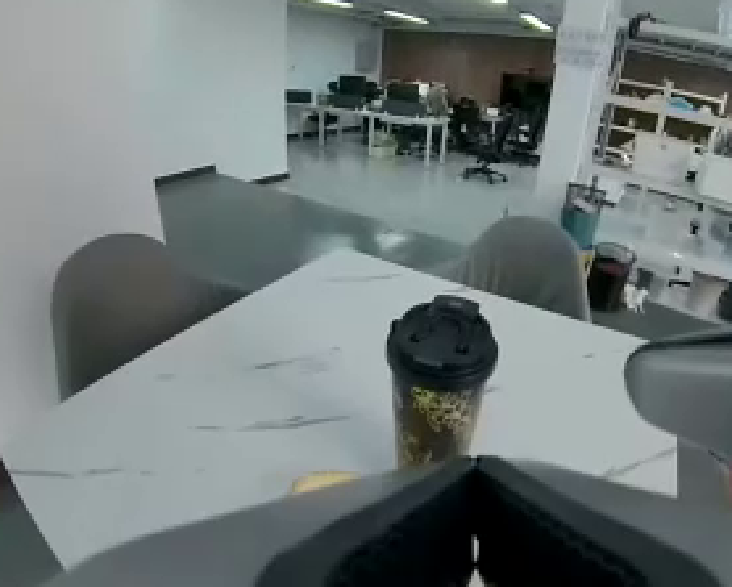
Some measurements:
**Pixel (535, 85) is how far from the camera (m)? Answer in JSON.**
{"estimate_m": 4.56}

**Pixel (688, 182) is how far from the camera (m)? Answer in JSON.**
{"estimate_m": 1.60}

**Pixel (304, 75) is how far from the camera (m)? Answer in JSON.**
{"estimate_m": 5.27}

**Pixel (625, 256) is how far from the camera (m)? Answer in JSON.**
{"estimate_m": 1.73}

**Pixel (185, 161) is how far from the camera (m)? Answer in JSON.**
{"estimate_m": 4.20}

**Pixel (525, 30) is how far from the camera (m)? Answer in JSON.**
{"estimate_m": 4.40}

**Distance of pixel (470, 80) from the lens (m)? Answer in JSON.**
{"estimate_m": 5.04}

